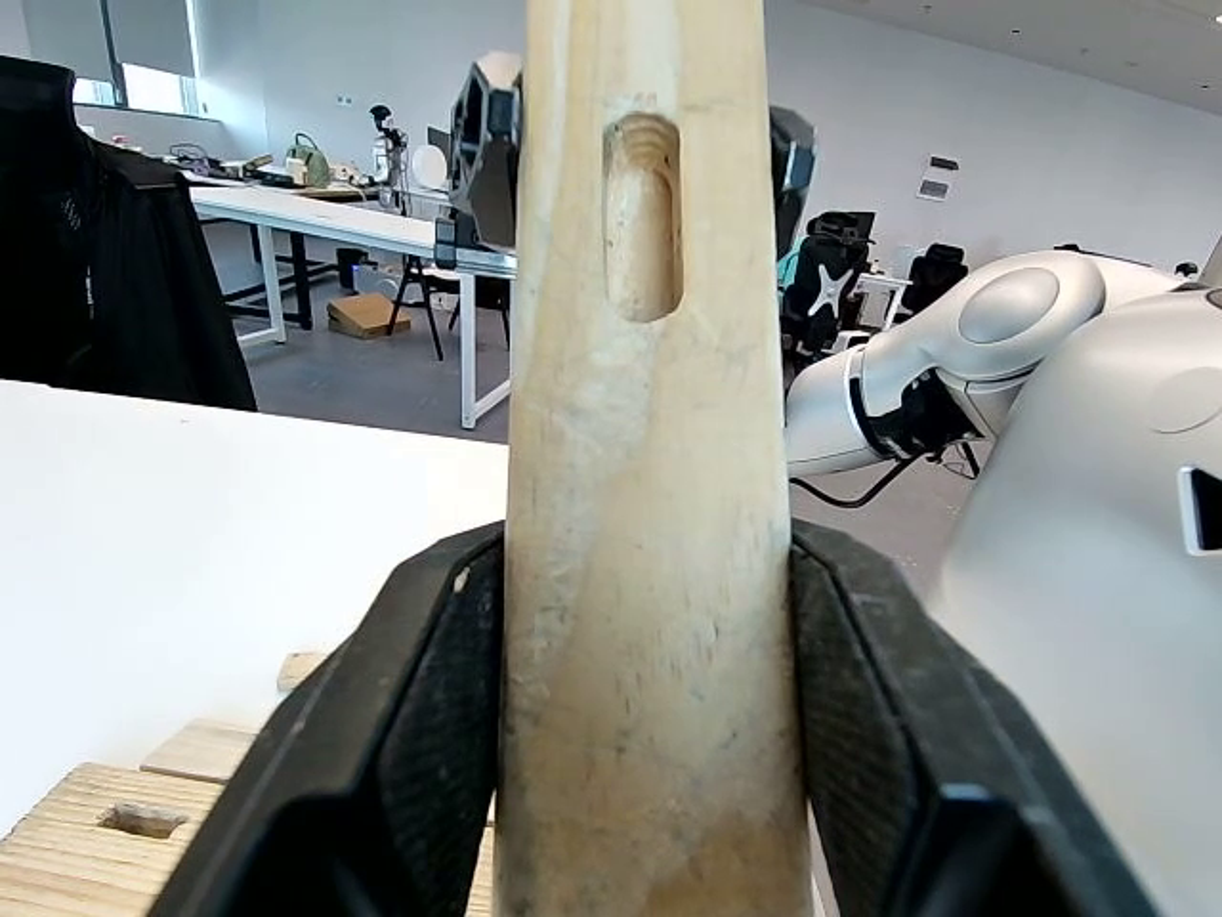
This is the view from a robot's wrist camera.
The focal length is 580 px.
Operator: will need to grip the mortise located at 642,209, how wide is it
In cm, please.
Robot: 1.2
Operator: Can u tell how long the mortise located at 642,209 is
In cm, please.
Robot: 3.3
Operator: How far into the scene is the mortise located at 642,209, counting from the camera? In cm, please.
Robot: 9.1
